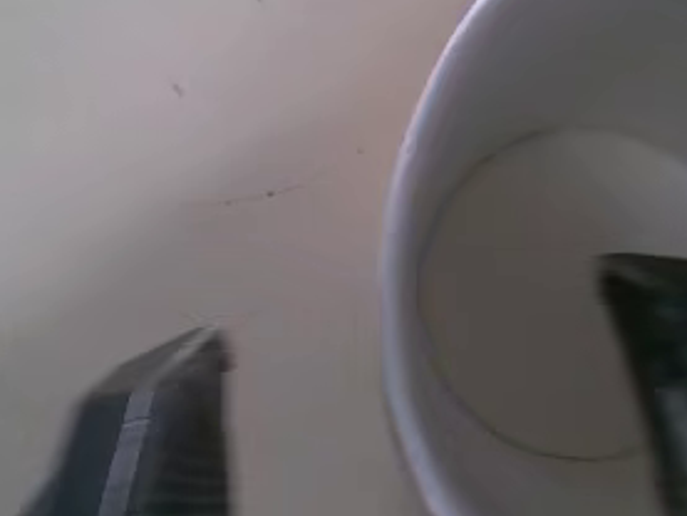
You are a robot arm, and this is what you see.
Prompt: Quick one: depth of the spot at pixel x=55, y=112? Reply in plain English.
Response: It's about 14.9 centimetres away.

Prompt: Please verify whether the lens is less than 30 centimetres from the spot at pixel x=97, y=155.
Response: yep

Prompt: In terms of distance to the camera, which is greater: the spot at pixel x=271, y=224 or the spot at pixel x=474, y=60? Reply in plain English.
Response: My answer is the spot at pixel x=271, y=224.

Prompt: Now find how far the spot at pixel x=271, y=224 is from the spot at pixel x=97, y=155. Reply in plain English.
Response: It's about 2.8 centimetres.

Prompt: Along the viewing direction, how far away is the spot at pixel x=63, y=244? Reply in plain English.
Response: Around 14.7 centimetres.

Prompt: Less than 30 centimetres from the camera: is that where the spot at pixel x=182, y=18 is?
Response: yep

